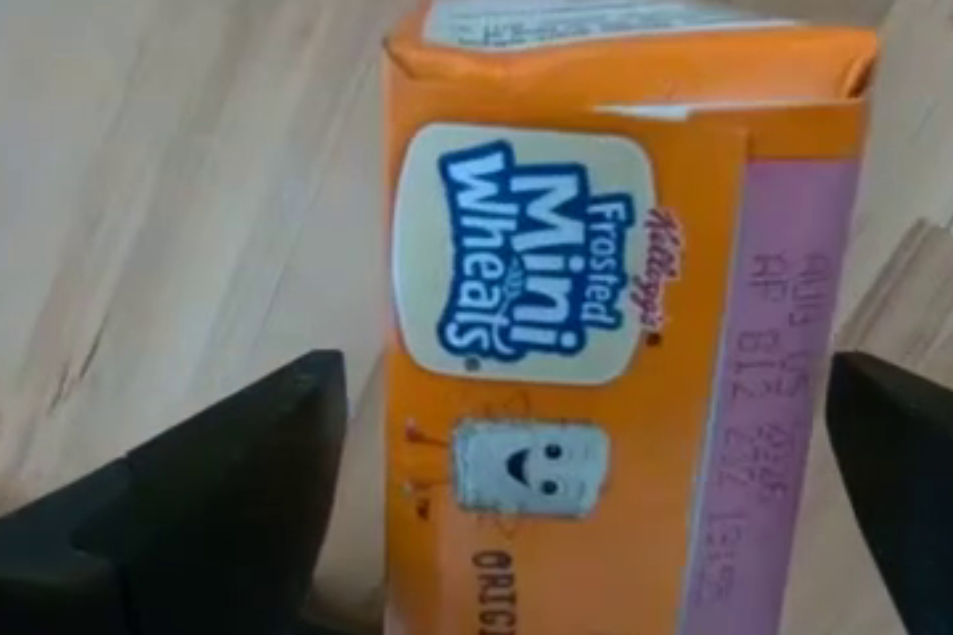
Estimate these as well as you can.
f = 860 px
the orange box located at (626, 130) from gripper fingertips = 0.049 metres
